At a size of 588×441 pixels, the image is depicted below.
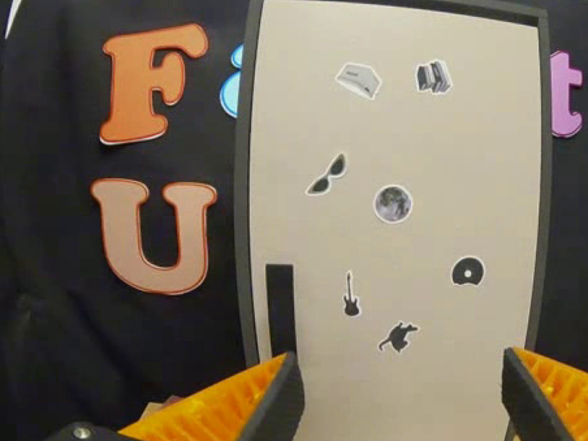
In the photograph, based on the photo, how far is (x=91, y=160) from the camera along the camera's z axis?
98.0cm

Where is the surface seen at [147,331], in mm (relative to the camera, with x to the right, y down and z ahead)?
(-387, 323, 1021)

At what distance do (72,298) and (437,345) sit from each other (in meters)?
0.971

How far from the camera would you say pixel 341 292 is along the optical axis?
18.05 inches

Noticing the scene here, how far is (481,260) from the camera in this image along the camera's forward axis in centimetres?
45.7

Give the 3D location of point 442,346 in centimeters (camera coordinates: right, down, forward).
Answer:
(17.0, 17.9, 47.3)

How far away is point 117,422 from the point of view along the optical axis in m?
1.078

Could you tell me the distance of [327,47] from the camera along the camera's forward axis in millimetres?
421

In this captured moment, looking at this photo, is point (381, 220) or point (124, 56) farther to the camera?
point (124, 56)

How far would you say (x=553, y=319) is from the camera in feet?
3.600

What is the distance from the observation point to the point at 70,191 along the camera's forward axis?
3.272 ft

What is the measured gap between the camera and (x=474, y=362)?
1.568ft

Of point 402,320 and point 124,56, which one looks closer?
point 402,320

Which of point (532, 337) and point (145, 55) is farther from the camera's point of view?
point (145, 55)

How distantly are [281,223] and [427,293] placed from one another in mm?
187

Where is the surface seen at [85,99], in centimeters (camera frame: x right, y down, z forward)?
(-55.5, -32.5, 96.3)

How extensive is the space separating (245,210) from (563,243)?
104.7cm

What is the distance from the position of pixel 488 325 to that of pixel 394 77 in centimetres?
35.7

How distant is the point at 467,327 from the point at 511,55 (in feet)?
1.266

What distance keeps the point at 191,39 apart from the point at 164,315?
764 millimetres

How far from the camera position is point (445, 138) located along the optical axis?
17.20 inches
